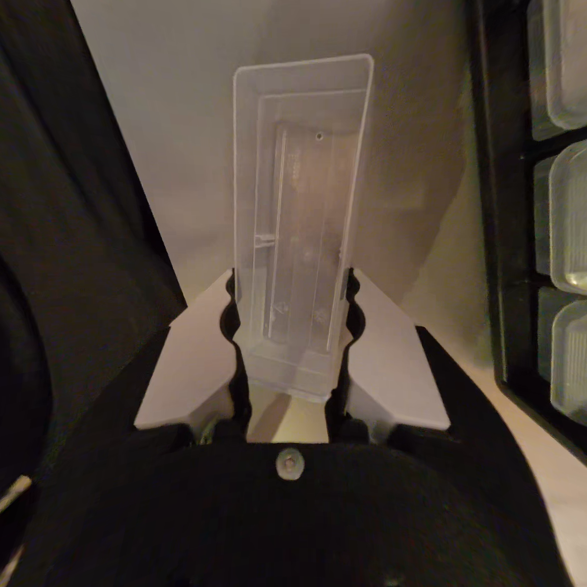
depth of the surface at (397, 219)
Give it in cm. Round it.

Looks like 14cm.

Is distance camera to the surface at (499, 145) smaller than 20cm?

Yes

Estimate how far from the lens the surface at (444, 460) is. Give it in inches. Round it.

2in, roughly.

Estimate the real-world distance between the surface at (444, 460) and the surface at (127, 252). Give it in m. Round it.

Straight line: 0.20m.

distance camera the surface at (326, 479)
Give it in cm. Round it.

5cm or so.

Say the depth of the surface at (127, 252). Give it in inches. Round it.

It's roughly 7in from the lens.

